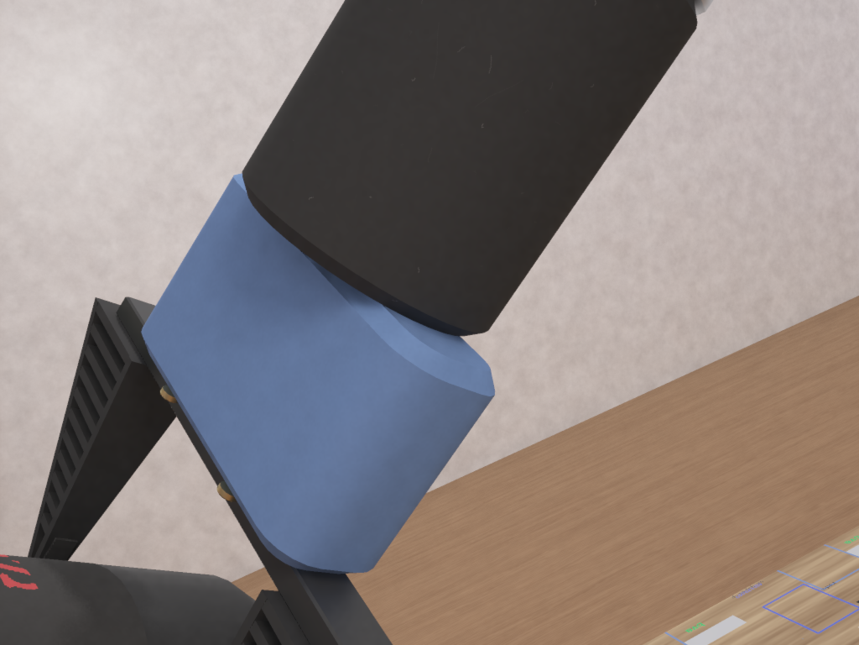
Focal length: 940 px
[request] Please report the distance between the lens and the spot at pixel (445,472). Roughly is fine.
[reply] 355 centimetres
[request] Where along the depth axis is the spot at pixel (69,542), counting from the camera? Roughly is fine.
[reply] 24 centimetres
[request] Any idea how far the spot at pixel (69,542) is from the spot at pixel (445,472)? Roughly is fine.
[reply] 335 centimetres
